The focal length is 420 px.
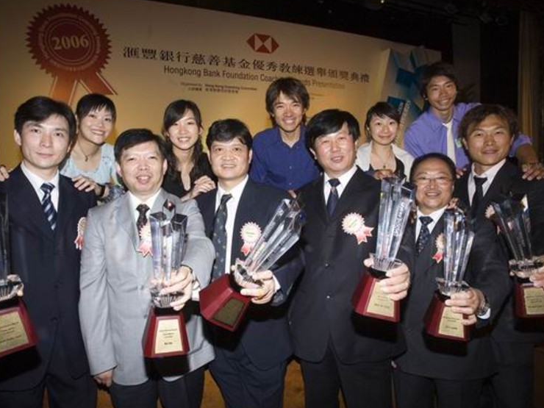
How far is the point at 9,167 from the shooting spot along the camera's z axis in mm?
5154

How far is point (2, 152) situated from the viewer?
504 centimetres

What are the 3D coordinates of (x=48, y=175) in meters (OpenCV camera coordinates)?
(-1.10, -0.14, 2.07)

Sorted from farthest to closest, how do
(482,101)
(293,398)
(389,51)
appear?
(482,101) > (389,51) > (293,398)

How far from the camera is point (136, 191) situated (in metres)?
2.01

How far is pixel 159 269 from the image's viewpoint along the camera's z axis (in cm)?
158

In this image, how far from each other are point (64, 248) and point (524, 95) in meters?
9.40

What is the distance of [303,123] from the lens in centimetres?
358

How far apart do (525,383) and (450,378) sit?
544 mm

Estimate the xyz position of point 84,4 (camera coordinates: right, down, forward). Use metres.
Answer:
(-2.43, -2.59, 5.43)

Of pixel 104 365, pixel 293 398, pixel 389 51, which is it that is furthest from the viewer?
pixel 389 51

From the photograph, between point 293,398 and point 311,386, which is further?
point 293,398

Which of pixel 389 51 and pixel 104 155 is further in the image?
pixel 389 51

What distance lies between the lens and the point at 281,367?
2.15 m

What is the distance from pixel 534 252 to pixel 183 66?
5331 mm

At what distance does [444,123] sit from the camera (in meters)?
3.48

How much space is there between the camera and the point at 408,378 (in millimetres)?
2192

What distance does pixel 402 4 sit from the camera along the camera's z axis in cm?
823

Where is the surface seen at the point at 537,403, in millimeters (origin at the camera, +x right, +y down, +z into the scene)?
(1849, 1387, 2998)

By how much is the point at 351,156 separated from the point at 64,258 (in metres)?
1.50

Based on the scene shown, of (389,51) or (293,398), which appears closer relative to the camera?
(293,398)

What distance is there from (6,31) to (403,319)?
5.47 meters

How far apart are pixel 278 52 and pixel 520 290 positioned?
602 cm
